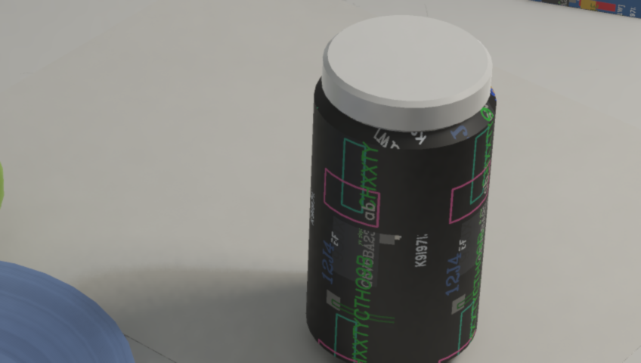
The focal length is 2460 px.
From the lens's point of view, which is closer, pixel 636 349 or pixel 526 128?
pixel 636 349

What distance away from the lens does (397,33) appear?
3.355 feet

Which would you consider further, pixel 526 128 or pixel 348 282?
pixel 526 128

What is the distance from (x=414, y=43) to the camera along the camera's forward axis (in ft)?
3.336

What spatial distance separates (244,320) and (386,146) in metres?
0.140

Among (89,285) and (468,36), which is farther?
(89,285)

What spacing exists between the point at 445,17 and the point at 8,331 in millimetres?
351

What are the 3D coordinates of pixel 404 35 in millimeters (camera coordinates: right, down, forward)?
(35, -61, 1022)

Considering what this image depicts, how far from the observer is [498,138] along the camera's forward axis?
3.989 feet

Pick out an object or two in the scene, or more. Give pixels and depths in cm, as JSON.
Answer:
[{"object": "jar", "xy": [399, 190], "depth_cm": 100.1}]

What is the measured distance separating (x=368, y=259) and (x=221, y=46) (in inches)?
11.13

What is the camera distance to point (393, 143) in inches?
38.95

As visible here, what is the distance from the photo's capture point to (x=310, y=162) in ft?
3.913

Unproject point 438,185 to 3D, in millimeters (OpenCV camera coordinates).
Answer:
(48, 2, 1002)

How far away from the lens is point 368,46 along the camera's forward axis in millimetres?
1014

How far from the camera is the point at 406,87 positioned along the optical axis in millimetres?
989

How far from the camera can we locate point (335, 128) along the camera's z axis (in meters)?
0.999

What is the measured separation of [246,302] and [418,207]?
0.421 ft
